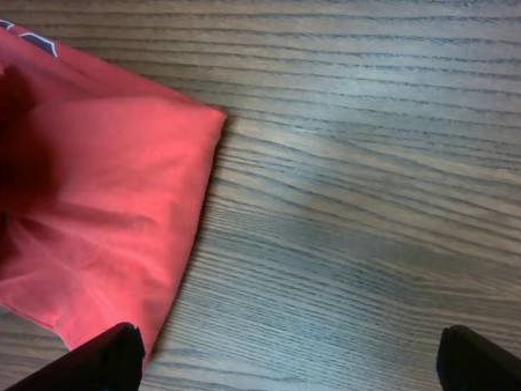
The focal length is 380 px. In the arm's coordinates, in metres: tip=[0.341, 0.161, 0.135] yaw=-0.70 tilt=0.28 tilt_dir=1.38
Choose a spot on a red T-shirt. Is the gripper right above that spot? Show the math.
Red T-shirt: pixel (67, 146)
Going straight down, the gripper lands at: (322, 220)
Error right in the image ≈ -0.162 m
Error up in the image ≈ 0.044 m
Image right, in the arm's axes = (cos(yaw), sin(yaw)) = (cos(-0.70), sin(-0.70)) = (0.765, -0.644)
Image up, in the arm's axes = (-sin(yaw), cos(yaw)) = (0.644, 0.765)
Move = error right · image right + error up · image up = -0.162 · (0.765, -0.644) + 0.044 · (0.644, 0.765) = (-0.096, 0.138) m
Goal = tip + move = (0.341, 0.161) + (-0.096, 0.138) = (0.245, 0.299) m
Distance to move = √((-0.096)² + 0.138²) = 0.168 m
Lined up (within 0.02 m)? 0.168 ≥ 0.02, so no
